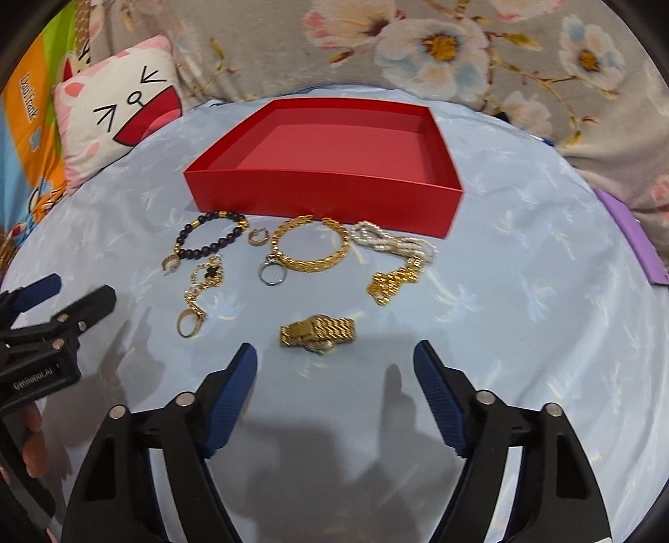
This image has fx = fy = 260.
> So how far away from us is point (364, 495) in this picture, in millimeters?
97 mm.
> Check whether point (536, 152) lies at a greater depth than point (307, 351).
Yes.
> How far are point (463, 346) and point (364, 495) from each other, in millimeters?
107 mm.
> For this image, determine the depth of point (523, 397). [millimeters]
120 mm.
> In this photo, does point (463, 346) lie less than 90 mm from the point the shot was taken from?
No.
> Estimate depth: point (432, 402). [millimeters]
91 mm.
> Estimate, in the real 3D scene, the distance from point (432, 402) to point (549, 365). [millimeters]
119 mm.
